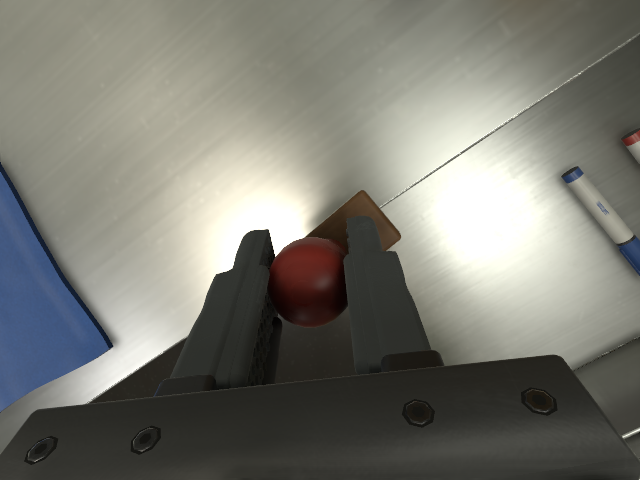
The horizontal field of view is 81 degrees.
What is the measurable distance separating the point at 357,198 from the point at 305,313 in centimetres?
7.2

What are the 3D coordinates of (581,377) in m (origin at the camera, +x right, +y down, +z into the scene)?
(0.273, 0.144, 0.394)

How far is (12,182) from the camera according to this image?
0.280m

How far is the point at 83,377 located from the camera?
0.292 metres

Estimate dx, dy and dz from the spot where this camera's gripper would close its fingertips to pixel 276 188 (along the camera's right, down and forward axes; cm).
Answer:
(-2.6, -3.9, 9.6)

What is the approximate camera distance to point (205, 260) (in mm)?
264

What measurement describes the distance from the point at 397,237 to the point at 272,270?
0.239 ft

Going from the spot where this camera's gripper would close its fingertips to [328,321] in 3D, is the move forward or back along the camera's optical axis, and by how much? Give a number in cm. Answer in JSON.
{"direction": "back", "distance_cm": 2.8}

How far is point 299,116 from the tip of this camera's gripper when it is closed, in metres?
0.122

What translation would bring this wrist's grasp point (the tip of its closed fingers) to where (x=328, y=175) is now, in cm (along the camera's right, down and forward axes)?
(0.8, -4.7, 9.0)

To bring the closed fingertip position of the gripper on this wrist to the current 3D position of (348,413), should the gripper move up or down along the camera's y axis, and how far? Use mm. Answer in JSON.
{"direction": "down", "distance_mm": 22}

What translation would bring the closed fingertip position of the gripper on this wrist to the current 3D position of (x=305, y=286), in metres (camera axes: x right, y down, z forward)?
(-0.002, 0.009, -0.034)

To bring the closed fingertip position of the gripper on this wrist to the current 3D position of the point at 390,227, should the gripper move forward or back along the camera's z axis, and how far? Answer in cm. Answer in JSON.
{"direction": "forward", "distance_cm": 2.2}

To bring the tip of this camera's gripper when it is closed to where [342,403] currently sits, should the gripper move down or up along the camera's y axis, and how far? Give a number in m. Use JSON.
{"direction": "down", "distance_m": 0.021}

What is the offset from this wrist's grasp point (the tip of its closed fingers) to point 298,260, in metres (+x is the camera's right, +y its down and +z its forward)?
(-0.004, 0.001, -0.032)

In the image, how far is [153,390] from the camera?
1.329 meters

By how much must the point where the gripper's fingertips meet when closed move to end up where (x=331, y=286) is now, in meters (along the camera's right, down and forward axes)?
(0.007, 0.009, -0.033)

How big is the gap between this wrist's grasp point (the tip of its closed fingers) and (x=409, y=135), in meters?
0.121

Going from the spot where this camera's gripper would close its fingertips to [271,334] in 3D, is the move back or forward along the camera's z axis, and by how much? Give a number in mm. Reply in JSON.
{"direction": "back", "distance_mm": 27}
